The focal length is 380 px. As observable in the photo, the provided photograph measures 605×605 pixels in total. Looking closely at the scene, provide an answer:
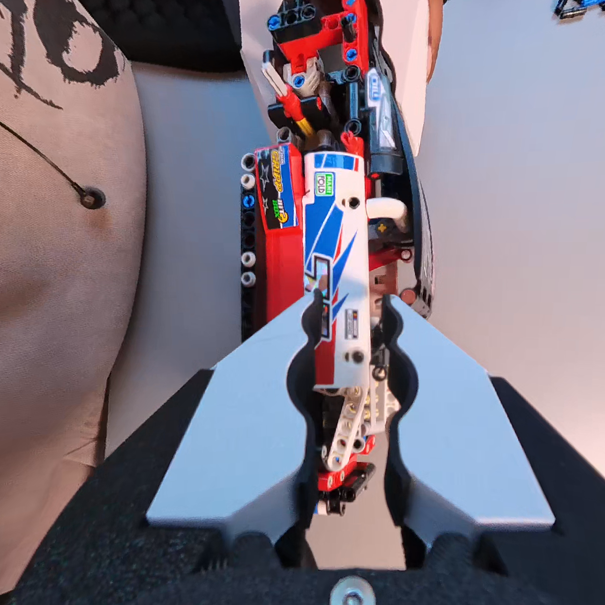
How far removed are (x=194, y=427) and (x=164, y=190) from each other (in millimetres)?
274

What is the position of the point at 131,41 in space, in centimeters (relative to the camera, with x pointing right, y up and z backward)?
(-12.2, 19.2, -32.7)

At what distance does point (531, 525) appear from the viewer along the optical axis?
0.180 ft

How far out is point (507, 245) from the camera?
0.250 meters

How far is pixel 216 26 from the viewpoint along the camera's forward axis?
1.011ft

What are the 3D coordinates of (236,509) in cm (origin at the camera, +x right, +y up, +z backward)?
(-1.0, -3.5, -6.4)

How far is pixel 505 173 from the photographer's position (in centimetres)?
25.8

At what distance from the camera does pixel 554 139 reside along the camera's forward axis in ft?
0.831

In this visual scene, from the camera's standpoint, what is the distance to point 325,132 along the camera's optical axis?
18.8cm

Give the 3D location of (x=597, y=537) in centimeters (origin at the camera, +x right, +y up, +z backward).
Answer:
(4.7, -3.7, -5.2)

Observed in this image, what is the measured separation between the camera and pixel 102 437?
31.0cm

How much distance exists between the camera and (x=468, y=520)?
0.187 feet

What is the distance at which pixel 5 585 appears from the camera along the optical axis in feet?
0.890
